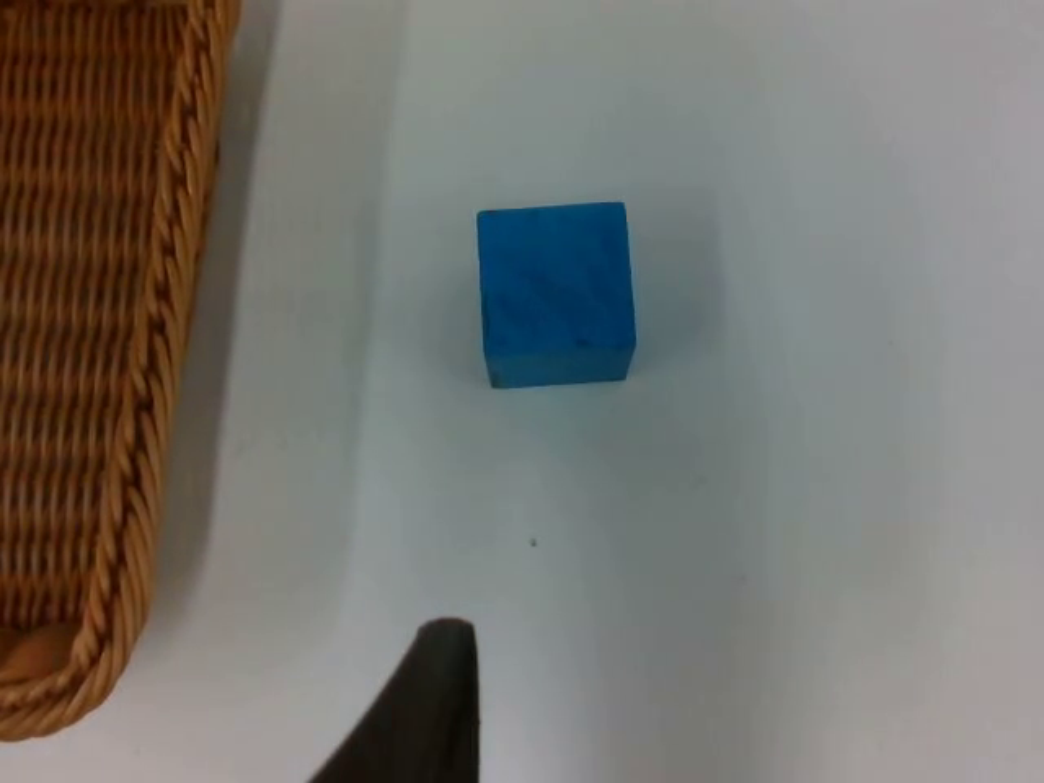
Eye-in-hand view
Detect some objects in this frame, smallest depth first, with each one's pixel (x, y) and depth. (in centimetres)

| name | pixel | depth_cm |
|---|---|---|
| blue cube | [557, 289] | 32.0 |
| brown wicker basket | [110, 108] | 38.0 |

